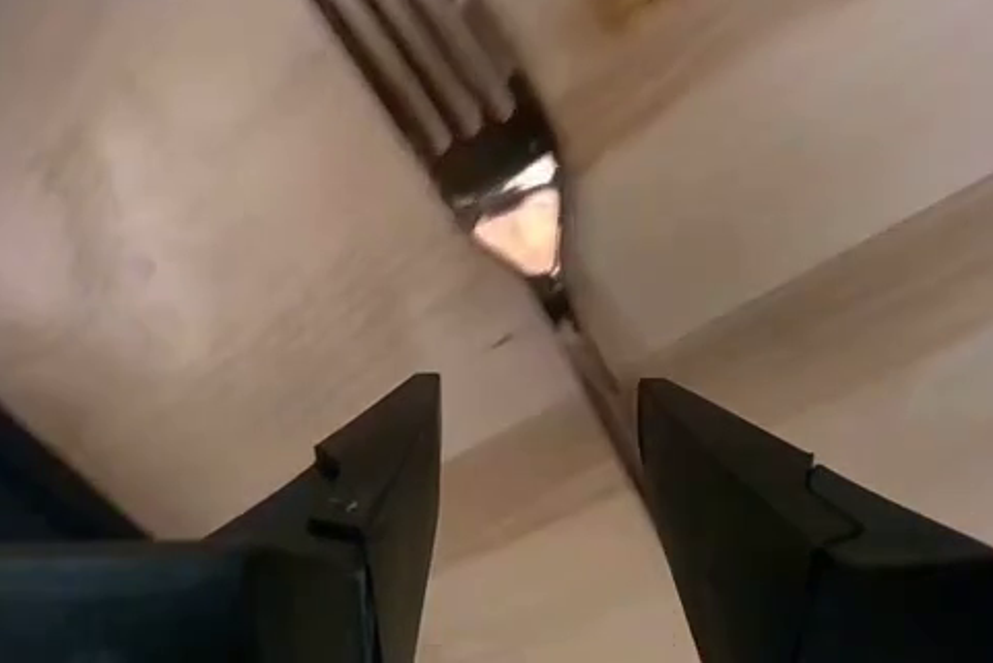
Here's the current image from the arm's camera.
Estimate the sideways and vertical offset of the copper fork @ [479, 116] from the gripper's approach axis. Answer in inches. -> It's 0.4 in left and 1.8 in up.
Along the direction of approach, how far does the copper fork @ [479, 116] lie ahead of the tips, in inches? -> 0.9 in along the approach axis.
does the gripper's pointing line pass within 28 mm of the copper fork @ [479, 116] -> no
